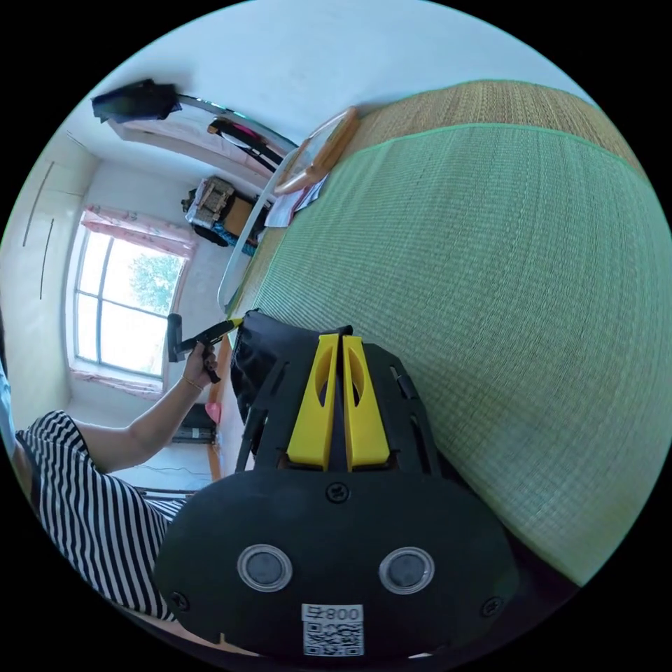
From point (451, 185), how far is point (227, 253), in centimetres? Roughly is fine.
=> My estimate is 405 centimetres.
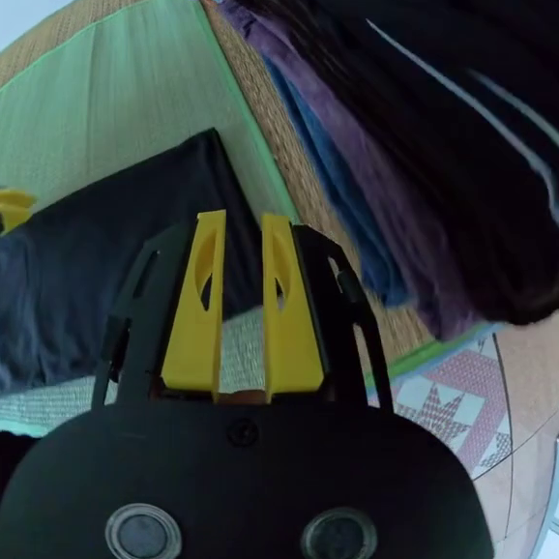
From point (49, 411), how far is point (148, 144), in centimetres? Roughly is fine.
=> My estimate is 46 centimetres.
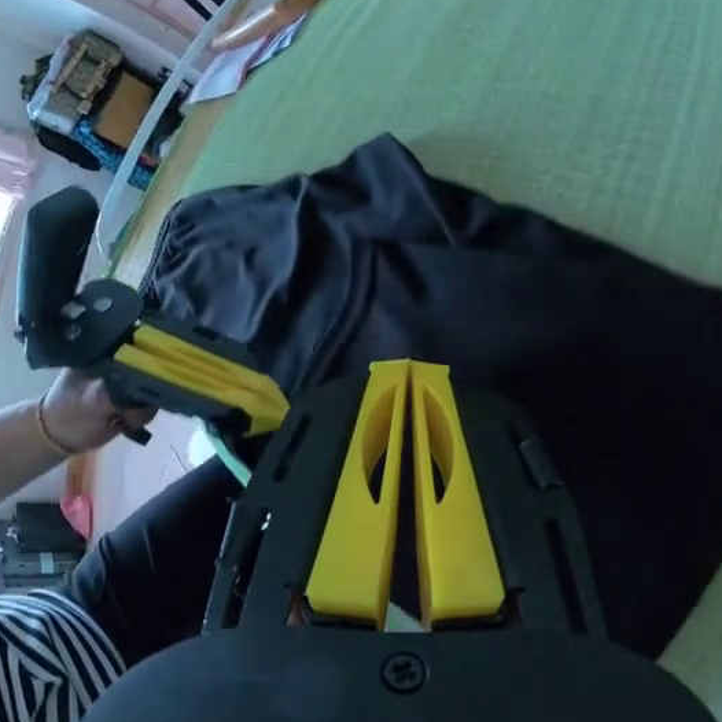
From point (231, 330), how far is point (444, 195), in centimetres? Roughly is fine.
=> My estimate is 32 centimetres.
